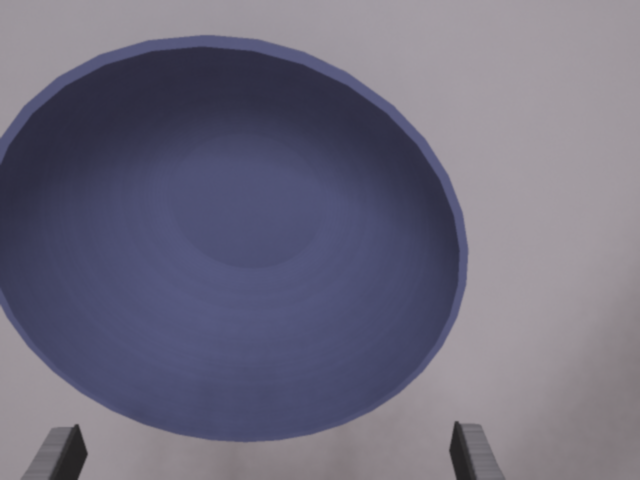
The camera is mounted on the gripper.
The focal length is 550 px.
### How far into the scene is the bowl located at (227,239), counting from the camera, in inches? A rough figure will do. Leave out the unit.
10

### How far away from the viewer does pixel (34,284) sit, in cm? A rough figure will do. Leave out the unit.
22

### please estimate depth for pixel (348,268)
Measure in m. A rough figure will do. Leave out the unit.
0.26

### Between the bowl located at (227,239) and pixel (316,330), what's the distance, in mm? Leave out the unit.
60

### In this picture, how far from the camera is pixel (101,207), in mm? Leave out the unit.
234

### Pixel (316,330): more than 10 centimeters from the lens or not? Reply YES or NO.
YES

